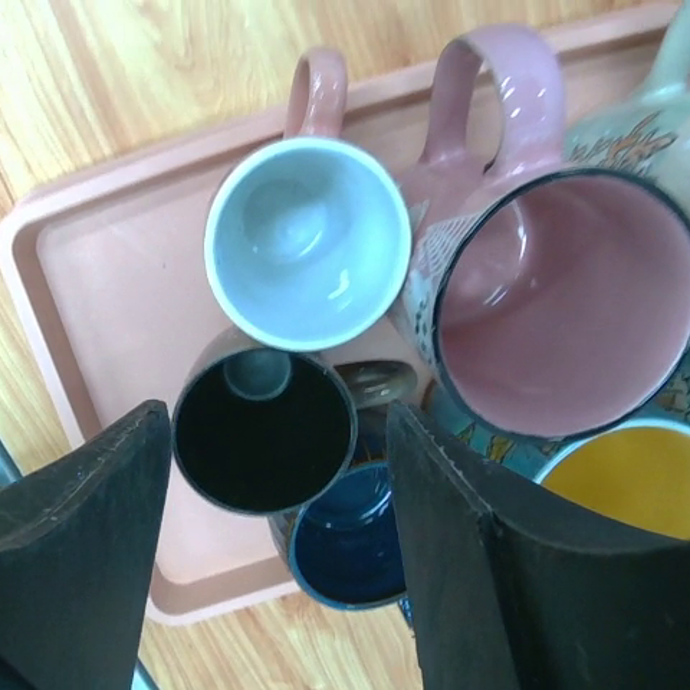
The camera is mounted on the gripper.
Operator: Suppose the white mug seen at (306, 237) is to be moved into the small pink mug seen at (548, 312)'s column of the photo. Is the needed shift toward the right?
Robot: Yes.
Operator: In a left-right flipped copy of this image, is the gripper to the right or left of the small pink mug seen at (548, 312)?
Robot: Right.
